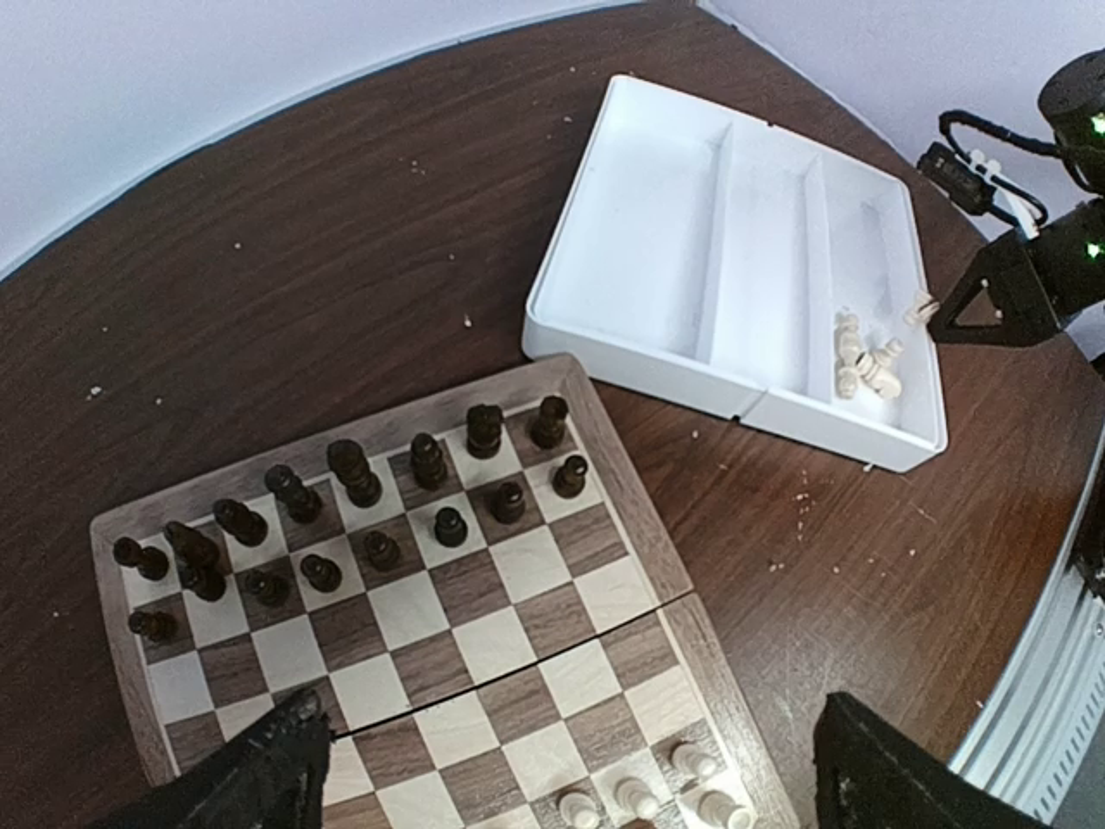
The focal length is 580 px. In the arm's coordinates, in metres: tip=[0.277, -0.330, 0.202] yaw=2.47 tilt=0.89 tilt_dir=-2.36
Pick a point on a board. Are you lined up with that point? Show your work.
Board: pixel (404, 639)
Where the gripper would land, going straight down: (520, 710)
Error right in the image ≈ -0.054 m
Error up in the image ≈ 0.029 m
Image right, in the arm's axes = (cos(yaw), sin(yaw)) = (cos(2.47), sin(2.47)) = (-0.783, 0.622)
Image up, in the arm's axes = (-sin(yaw), cos(yaw)) = (-0.622, -0.783)
Move = error right × image right + error up × image up = -0.054 × (-0.783, 0.622) + 0.029 × (-0.622, -0.783) = (0.024, -0.056) m
Goal = tip + move = (0.277, -0.330) + (0.024, -0.056) = (0.301, -0.386) m
Length of the move = √(0.024² + (-0.056)²) = 0.061 m
Lined up (within 0.02 m)? 0.061 ≥ 0.02, so no
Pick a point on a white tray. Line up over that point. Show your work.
White tray: pixel (715, 240)
Where the gripper would land, going straight down: (520, 710)
Error right in the image ≈ 0.127 m
Error up in the image ≈ 0.306 m
Image right, in the arm's axes = (cos(yaw), sin(yaw)) = (cos(2.47), sin(2.47)) = (-0.783, 0.622)
Image up, in the arm's axes = (-sin(yaw), cos(yaw)) = (-0.622, -0.783)
Move = error right × image right + error up × image up = 0.127 × (-0.783, 0.622) + 0.306 × (-0.622, -0.783) = (-0.290, -0.161) m
Goal = tip + move = (0.277, -0.330) + (-0.290, -0.161) = (-0.013, -0.491) m
Length of the move = √((-0.290)² + (-0.161)²) = 0.332 m
Lined up already (within 0.02 m)? 0.332 ≥ 0.02, so no
